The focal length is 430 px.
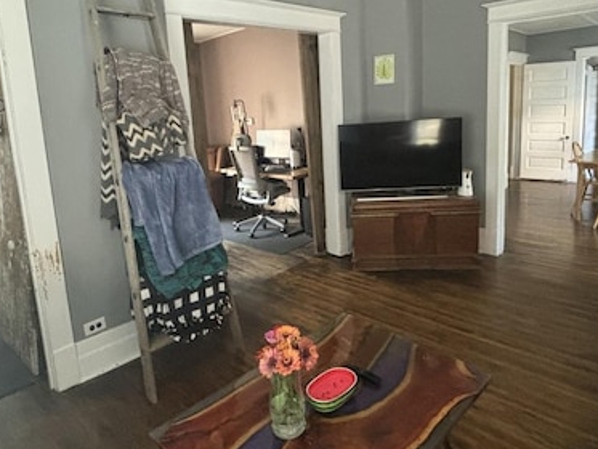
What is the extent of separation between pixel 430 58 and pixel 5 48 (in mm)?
3087

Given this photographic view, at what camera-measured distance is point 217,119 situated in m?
6.37

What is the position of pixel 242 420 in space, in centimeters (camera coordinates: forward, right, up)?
(143, -17, -60)

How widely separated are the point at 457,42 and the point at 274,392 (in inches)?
128

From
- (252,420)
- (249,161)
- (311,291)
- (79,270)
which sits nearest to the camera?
(252,420)

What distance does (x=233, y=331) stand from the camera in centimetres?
270

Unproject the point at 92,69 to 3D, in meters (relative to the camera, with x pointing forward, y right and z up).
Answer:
(2.18, -1.06, 0.80)

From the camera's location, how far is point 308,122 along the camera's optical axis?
3.89 meters

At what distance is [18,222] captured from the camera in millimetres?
2454

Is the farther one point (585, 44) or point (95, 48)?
point (585, 44)

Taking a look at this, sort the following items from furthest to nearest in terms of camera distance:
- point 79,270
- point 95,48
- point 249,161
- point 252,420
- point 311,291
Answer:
point 249,161 → point 311,291 → point 79,270 → point 95,48 → point 252,420

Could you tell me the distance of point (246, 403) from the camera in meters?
1.50

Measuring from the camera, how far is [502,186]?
367 centimetres

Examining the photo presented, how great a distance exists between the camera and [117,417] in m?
2.16

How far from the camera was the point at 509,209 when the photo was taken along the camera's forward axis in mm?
5414

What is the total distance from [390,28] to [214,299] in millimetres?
2639

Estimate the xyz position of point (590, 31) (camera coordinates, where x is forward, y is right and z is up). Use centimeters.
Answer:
(611, 435, 289)

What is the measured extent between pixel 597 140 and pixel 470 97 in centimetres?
461

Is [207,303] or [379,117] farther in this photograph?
[379,117]

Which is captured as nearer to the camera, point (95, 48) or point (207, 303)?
point (95, 48)

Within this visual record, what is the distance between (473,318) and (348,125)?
171 centimetres

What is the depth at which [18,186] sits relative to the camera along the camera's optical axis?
7.11ft

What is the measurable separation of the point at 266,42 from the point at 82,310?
13.0ft
